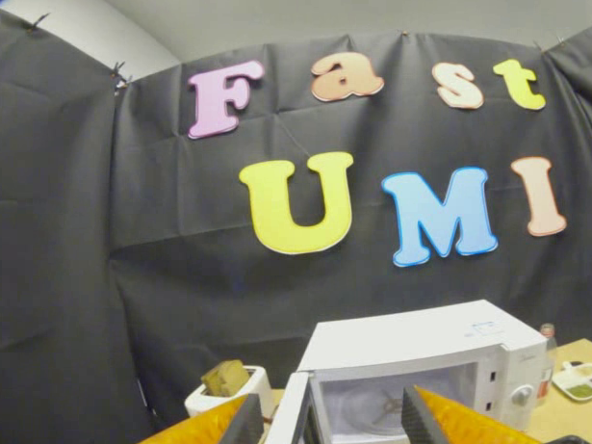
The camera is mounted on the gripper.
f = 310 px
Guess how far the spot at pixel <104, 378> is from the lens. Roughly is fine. 70cm
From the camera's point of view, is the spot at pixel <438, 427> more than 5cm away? yep
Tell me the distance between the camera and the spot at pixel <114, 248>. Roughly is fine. 91cm
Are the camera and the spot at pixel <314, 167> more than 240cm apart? nope
